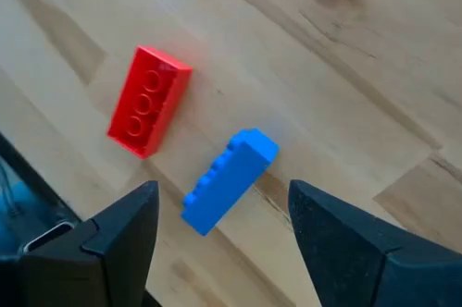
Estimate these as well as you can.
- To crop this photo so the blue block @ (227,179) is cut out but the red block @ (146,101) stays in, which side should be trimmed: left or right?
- right
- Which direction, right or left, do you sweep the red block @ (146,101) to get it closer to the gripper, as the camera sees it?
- right
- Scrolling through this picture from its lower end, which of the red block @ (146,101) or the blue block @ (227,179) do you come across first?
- the blue block
